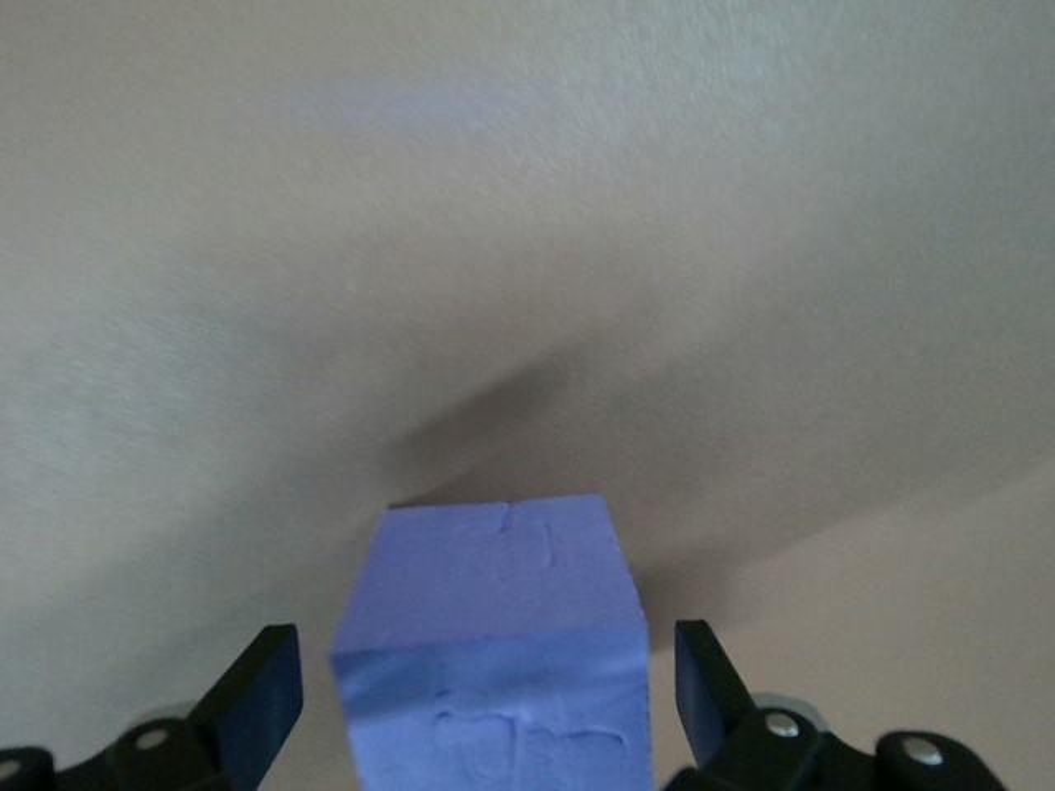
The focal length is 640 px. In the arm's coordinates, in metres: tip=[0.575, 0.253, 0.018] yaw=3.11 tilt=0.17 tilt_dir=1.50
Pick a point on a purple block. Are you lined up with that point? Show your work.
Purple block: at (488, 658)
Spot straight below the gripper: (489, 630)
Error right in the picture ≈ 0.003 m
Error up in the picture ≈ 0.025 m (measured in the arm's xy plane; from this camera angle, the point appears below the landing spot)
Picture right, in the arm's axes = (cos(yaw), sin(yaw)) = (cos(3.11), sin(3.11)) = (-1.000, 0.032)
Picture up, in the arm's axes = (-sin(yaw), cos(yaw)) = (-0.032, -1.000)
Move = error right · picture right + error up · picture up = 0.003 · (-1.000, 0.032) + 0.025 · (-0.032, -1.000) = (-0.004, -0.025) m
Goal = tip + move = (0.575, 0.253) + (-0.004, -0.025) = (0.571, 0.228) m
Length of the move = √((-0.004)² + (-0.025)²) = 0.025 m
Lined up (within 0.02 m)? 0.025 ≥ 0.02, so no
